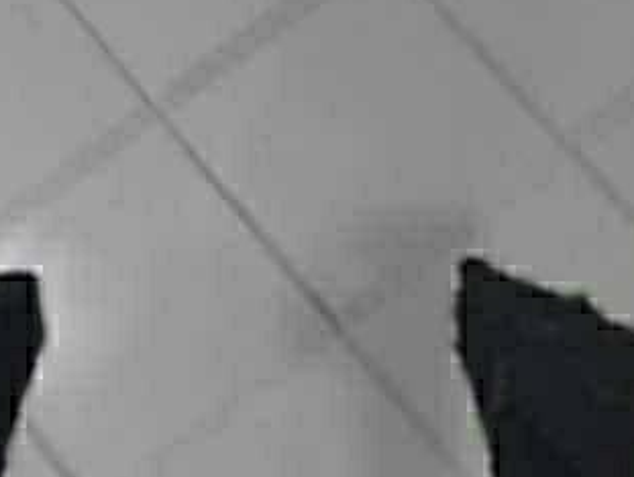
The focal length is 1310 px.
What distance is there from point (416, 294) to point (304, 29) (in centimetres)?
28.3

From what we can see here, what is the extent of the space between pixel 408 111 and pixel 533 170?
131 mm

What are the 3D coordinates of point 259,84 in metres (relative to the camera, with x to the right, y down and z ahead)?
(-0.055, -0.149, 1.278)

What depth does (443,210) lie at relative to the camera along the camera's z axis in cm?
124.8

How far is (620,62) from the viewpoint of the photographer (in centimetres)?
127.8

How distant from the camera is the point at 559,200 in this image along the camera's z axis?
125.0 cm

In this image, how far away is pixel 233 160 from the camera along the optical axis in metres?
1.262

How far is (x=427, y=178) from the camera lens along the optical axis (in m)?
1.256

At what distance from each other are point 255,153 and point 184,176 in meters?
0.071

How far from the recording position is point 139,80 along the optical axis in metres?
1.281

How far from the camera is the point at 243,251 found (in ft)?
4.082

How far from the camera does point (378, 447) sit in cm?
120.4

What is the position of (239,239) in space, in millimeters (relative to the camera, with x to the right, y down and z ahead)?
(-73, 1, 1246)

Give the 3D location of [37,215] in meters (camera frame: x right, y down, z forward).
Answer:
(-0.265, -0.022, 1.255)

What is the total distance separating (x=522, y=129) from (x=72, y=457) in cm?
52.2

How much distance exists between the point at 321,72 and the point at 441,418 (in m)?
0.351

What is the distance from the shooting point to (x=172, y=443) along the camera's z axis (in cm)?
120.8

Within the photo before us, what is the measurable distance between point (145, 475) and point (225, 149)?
31.5 centimetres
